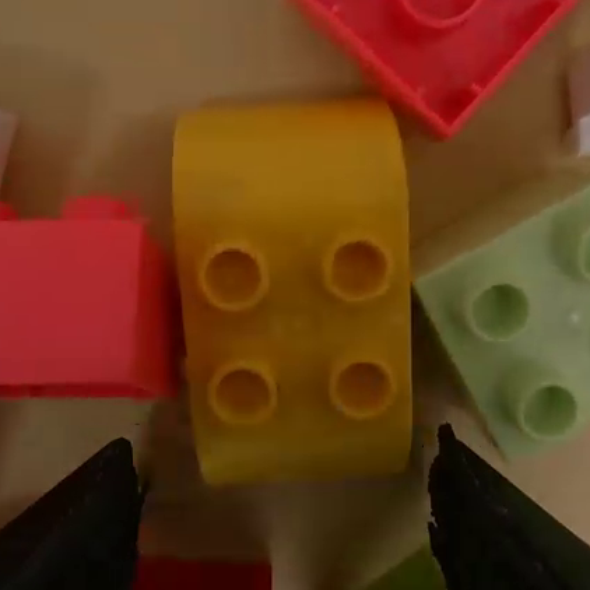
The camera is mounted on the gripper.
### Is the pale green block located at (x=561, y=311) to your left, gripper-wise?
no

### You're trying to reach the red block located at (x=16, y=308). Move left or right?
left

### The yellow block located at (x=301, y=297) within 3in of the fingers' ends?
yes

